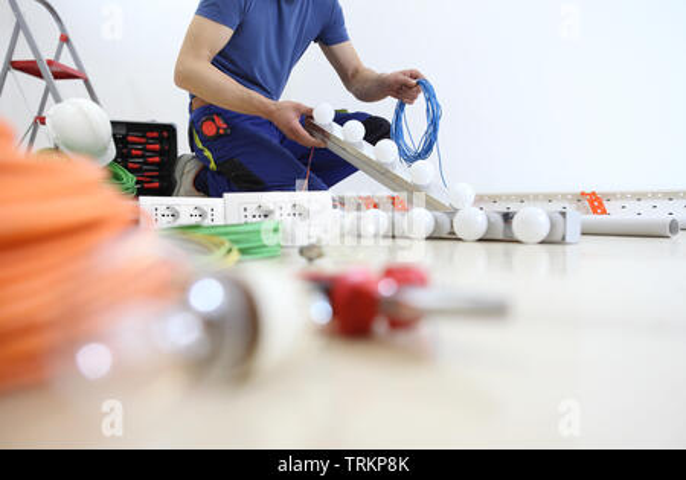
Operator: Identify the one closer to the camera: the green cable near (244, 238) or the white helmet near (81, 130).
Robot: The green cable
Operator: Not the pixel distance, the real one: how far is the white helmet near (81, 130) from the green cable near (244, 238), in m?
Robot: 0.612 m
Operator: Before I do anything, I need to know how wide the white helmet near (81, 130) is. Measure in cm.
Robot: 19.4 cm
